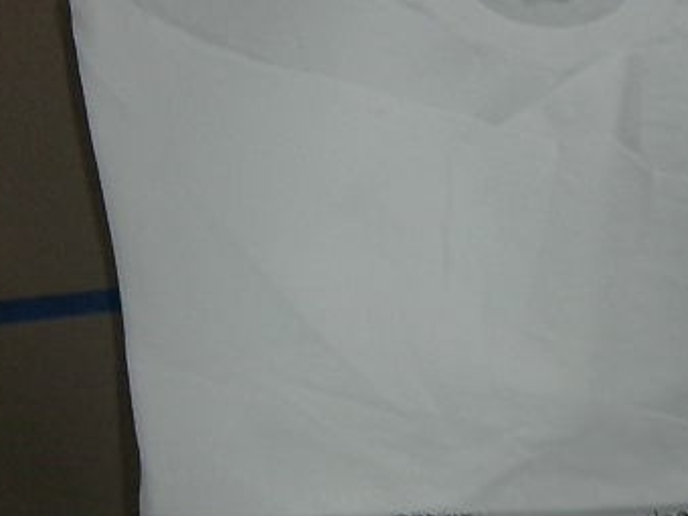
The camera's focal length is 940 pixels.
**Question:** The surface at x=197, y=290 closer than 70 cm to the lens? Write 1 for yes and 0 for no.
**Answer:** 1

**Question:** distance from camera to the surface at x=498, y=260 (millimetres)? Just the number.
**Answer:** 458

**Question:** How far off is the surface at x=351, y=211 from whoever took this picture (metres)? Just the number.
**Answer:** 0.458

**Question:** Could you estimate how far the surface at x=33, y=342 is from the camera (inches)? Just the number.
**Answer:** 16.5

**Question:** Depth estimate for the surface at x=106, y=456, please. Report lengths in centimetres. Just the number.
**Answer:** 40.4

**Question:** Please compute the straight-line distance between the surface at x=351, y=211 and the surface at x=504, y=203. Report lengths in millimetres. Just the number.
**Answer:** 79

